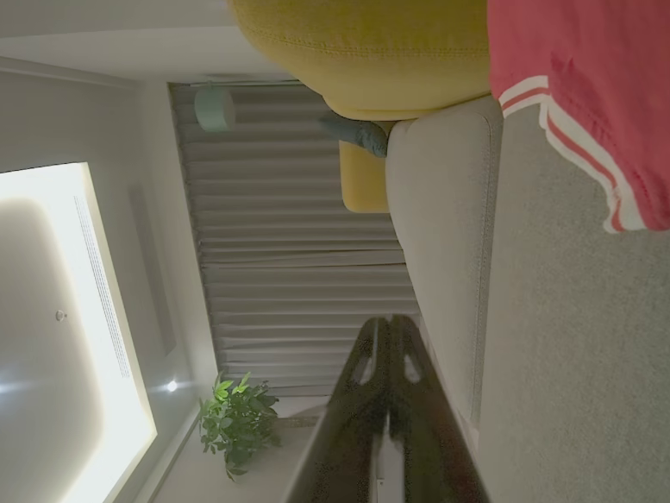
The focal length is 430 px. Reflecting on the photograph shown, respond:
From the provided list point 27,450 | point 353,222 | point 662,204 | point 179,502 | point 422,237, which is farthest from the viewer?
point 353,222

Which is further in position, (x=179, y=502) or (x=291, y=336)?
(x=291, y=336)

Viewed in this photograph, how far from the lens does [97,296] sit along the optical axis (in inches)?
127.89

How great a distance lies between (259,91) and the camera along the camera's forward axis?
368.9 cm

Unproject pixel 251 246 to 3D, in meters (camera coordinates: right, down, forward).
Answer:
(-0.753, -0.038, 4.029)

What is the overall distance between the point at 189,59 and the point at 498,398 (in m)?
2.650

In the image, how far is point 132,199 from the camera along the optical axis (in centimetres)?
359.4

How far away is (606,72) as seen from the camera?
133 mm

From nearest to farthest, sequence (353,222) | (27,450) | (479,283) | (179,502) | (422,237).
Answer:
1. (479,283)
2. (422,237)
3. (27,450)
4. (179,502)
5. (353,222)

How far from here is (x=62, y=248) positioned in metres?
2.968

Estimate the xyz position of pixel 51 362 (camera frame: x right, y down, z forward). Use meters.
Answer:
(-1.783, 0.708, 2.809)

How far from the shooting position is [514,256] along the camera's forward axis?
31.6 cm

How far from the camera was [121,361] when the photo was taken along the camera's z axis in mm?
3411

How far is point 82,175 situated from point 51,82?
0.567m

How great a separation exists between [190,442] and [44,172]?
248.5cm

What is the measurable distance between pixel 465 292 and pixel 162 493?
3.570 metres

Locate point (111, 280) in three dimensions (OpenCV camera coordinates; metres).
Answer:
(-1.604, 0.222, 3.258)

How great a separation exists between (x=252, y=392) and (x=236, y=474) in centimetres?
66.4

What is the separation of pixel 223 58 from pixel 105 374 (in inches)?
94.78

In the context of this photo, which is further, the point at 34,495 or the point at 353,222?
the point at 353,222

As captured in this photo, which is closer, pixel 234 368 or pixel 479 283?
pixel 479 283

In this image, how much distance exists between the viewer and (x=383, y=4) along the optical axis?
476mm

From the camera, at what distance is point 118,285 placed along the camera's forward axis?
337.9 cm
